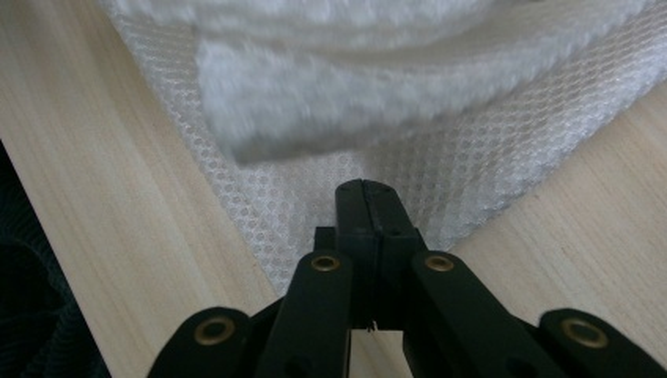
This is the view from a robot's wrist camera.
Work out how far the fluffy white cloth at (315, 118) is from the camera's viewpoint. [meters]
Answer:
0.095 m
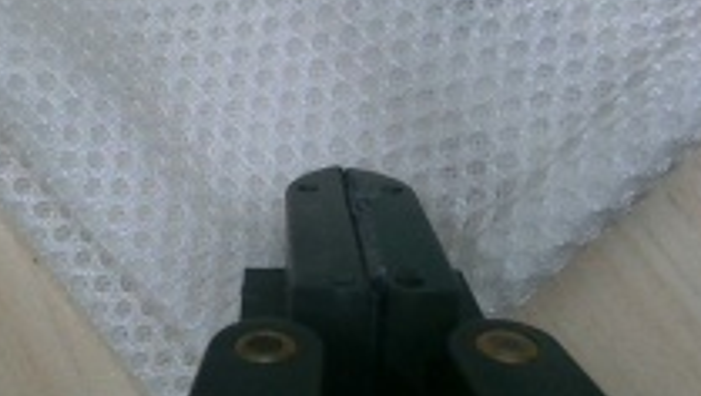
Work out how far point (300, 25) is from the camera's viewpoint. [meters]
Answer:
0.101 m
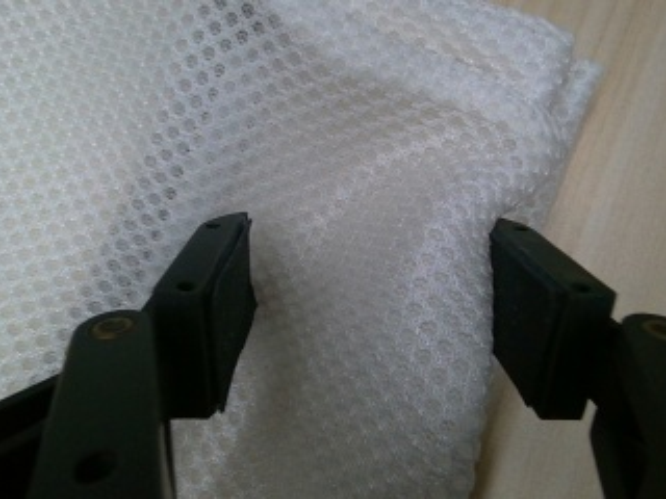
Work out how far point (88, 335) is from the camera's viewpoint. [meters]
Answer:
0.068 m
